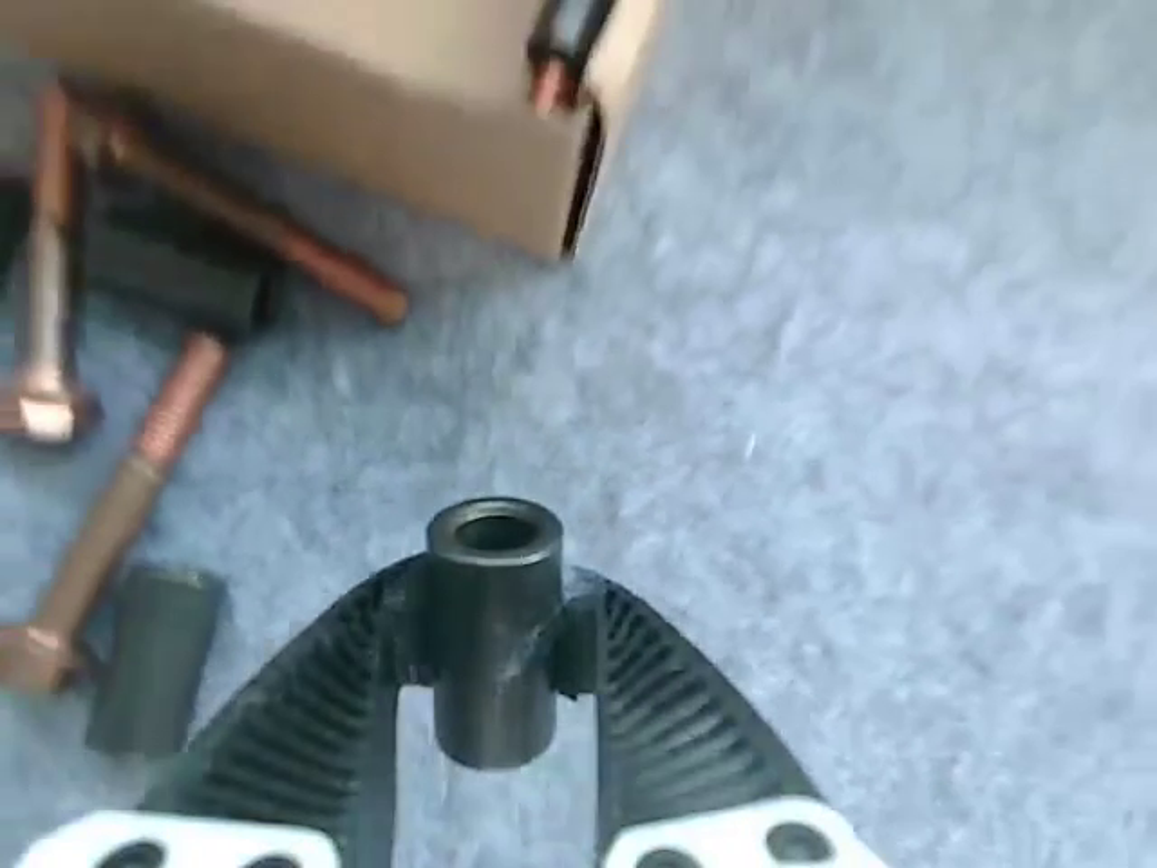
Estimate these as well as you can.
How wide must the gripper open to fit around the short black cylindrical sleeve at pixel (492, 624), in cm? about 1.5 centimetres
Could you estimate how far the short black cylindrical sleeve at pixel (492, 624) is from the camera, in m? about 0.103 metres
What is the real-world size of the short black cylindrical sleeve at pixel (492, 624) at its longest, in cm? about 3.8 centimetres
